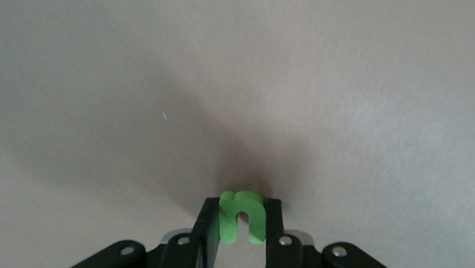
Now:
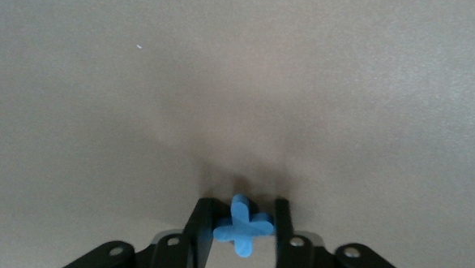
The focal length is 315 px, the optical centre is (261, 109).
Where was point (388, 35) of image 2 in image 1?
[373, 183]
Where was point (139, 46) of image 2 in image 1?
[164, 115]
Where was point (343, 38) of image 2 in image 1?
[336, 173]
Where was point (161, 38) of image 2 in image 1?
[187, 117]
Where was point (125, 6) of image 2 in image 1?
[166, 79]
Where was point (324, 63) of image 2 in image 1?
[314, 186]
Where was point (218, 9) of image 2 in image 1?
[244, 112]
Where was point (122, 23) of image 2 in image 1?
[158, 92]
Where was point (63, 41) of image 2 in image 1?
[100, 86]
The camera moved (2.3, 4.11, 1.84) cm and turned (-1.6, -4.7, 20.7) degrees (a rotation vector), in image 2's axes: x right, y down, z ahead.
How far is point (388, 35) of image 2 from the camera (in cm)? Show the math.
Same point in image 1: (373, 183)
Lens distortion: small
Corrected for the turn = (373, 183) rotated by (1.6, 4.7, -20.7) degrees = (420, 126)
Disparity in y = 126 - 35 = 91 px
Pixels from centre = 126 - 109 = 17 px
Depth = (focal length * move down - pixels from centre * move ahead) / disparity = (315 * 4.11 - 17 * 1.84) / 91 = (1294.65 - 31.28) / 91 = 1263.37 / 91 = 13.9 cm
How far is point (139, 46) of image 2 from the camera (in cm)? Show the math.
Same point in image 1: (164, 115)
Lens distortion: small
Corrected for the turn = (164, 115) rotated by (1.6, 4.7, -20.7) degrees = (198, 135)
Disparity in y = 135 - 46 = 89 px
Pixels from centre = 135 - 109 = 26 px
Depth = (focal length * move down - pixels from centre * move ahead) / disparity = (315 * 4.11 - 26 * 1.84) / 89 = (1294.65 - 47.84) / 89 = 1246.81 / 89 = 14.0 cm
